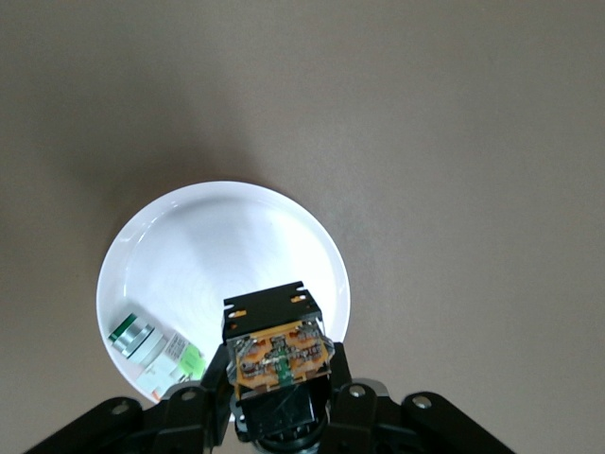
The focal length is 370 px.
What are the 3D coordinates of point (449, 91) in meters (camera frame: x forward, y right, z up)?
(0.279, 0.111, 0.105)

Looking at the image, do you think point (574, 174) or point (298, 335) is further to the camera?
point (574, 174)

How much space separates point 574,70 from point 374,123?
6.55 inches

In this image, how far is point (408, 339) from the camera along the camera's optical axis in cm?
30.5

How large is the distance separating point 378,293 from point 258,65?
0.645 feet

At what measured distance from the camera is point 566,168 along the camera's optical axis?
29.8 cm

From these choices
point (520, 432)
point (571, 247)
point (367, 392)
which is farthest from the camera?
point (520, 432)

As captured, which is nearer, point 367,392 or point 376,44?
point 367,392

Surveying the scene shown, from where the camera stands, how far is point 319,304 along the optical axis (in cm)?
28.8

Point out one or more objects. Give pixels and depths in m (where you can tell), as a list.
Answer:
- orange-copper band (279,353)
- pink plate (227,246): 0.278 m

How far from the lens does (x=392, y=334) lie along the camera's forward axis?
0.30m

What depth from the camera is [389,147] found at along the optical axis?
280 millimetres

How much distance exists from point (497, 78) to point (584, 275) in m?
0.18

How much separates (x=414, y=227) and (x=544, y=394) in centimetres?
20.2

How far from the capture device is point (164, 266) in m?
0.28

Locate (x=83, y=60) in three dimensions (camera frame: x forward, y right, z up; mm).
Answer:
(249, -152, 116)

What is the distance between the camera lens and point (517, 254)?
0.30 metres

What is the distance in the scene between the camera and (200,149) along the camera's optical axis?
0.872 feet
